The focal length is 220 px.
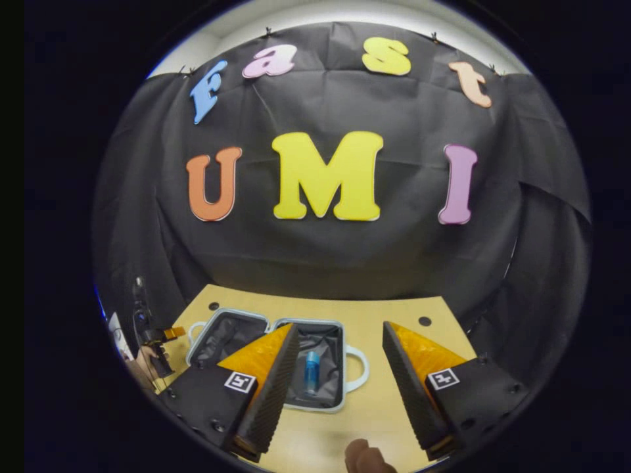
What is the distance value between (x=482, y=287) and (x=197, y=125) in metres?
1.521

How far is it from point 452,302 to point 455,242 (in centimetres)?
33.0

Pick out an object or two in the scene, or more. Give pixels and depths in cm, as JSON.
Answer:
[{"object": "skin care bottle", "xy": [312, 373], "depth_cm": 44.3}, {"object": "worktop", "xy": [380, 407], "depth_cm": 34.9}]

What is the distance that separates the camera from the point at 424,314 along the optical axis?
2.254 ft

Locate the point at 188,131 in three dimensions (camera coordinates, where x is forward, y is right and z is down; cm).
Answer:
(75.2, -60.0, -56.3)

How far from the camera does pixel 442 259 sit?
720mm

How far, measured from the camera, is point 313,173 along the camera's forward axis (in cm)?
69.9

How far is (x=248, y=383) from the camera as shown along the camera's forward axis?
68mm

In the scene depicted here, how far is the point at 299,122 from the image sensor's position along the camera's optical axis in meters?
0.655

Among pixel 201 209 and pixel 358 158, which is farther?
pixel 201 209

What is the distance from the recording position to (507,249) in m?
0.657

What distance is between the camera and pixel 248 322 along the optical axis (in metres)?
0.650

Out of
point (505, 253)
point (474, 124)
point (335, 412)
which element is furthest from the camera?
point (505, 253)

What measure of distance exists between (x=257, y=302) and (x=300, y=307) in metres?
0.185

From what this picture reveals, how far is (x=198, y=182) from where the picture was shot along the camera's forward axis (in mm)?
812

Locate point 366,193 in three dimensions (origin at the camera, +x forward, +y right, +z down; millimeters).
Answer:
(691, 166, -166)

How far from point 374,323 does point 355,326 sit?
71mm

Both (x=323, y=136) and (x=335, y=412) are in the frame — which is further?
(x=323, y=136)
